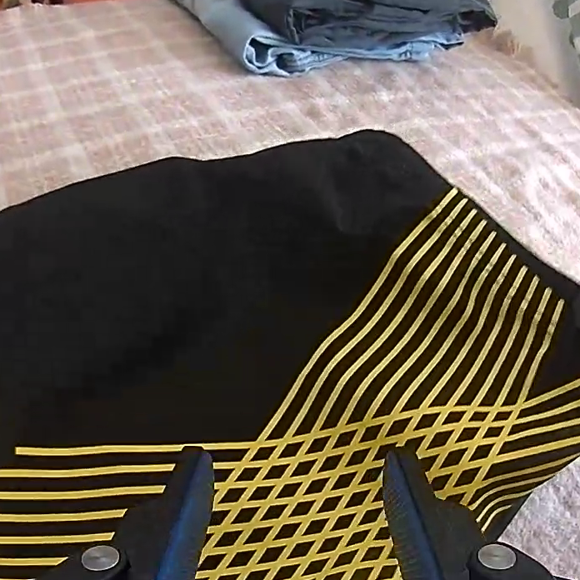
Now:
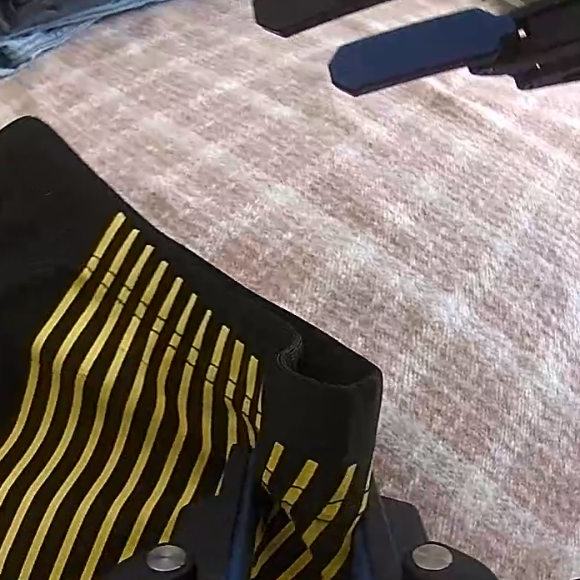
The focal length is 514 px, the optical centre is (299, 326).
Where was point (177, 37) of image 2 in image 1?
[414, 99]
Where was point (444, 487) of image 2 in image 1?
hidden
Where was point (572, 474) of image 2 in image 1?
out of view
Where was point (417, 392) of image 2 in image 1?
hidden
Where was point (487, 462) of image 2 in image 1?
out of view
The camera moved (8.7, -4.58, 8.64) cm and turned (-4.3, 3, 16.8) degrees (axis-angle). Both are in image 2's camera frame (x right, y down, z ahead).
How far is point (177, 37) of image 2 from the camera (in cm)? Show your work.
In image 1: (414, 99)
Lens distortion: too large to triangulate
Depth ≈ 27.2 cm
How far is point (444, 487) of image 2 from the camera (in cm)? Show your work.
In image 1: hidden, so can't triangulate
Depth ≈ 13.3 cm
